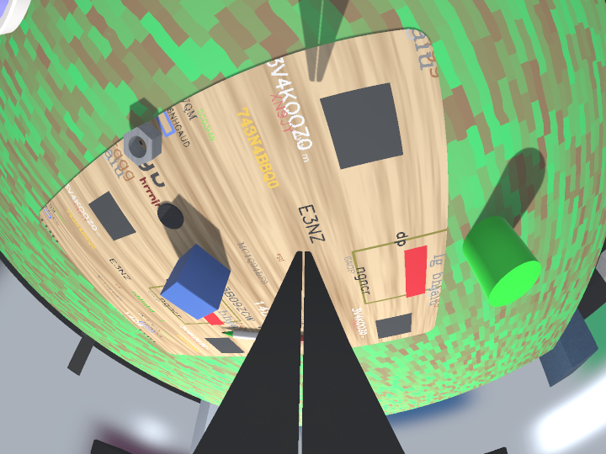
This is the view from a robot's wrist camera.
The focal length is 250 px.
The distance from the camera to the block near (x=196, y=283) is 184 mm.
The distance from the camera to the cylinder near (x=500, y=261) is 146 mm.
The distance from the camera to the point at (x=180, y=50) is 115 mm.
